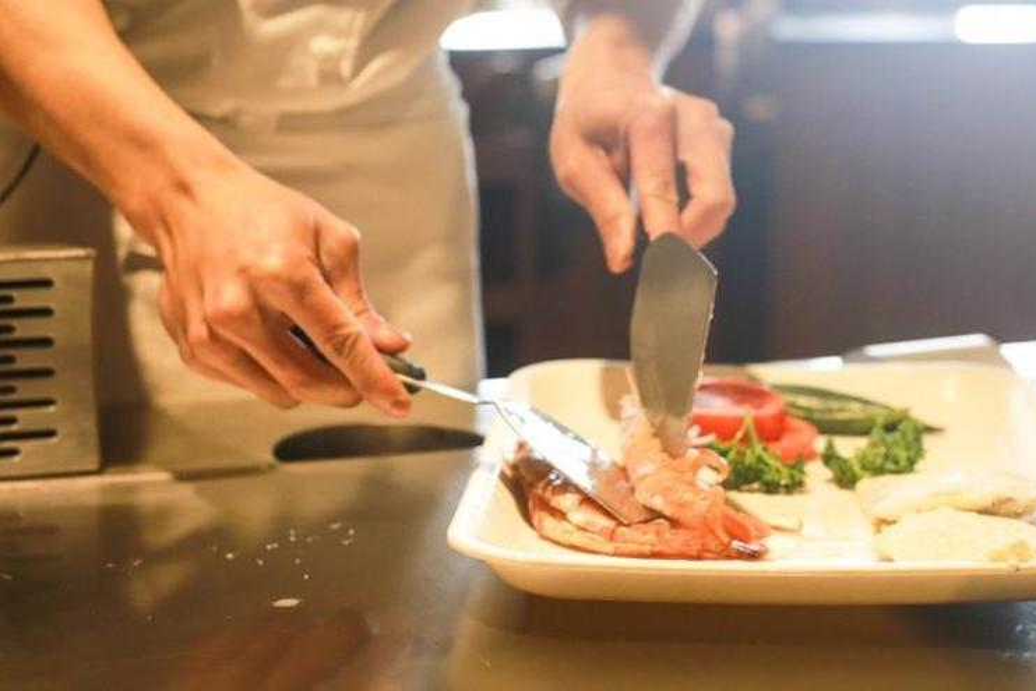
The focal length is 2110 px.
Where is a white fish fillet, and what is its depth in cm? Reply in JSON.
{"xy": [968, 539], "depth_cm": 104.9}
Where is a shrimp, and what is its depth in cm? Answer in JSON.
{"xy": [602, 526], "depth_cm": 108.4}
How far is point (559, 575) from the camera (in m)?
1.016
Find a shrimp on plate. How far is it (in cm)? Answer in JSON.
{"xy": [652, 489], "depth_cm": 110.5}
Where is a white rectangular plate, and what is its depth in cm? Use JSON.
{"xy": [828, 511], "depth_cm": 120.4}
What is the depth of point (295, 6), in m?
1.426
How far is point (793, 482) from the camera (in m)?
1.232
